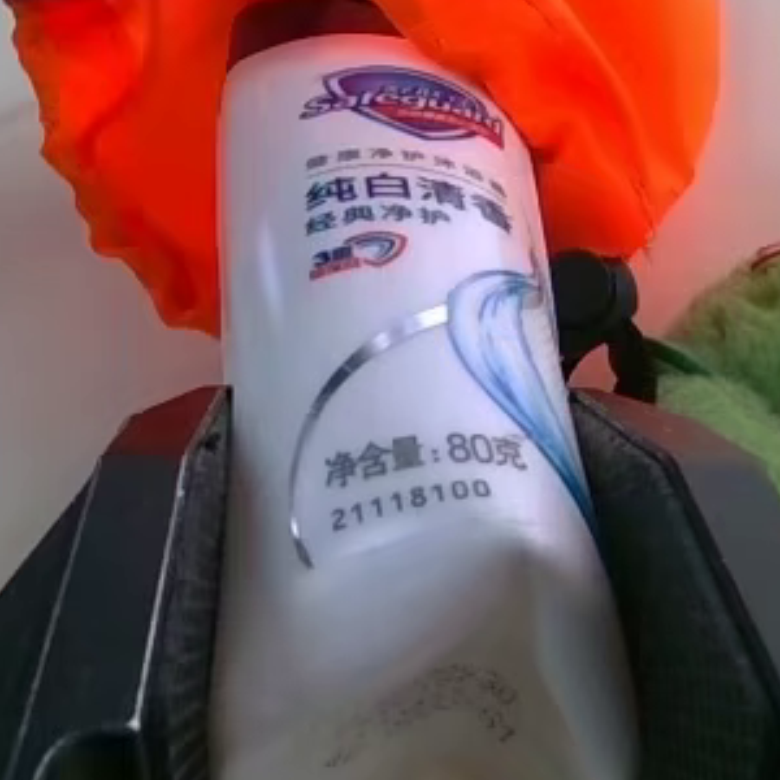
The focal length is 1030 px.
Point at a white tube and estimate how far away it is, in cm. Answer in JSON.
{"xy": [422, 677], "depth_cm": 7.0}
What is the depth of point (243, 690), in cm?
7.3
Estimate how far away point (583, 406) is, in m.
0.089
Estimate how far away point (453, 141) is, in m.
0.109
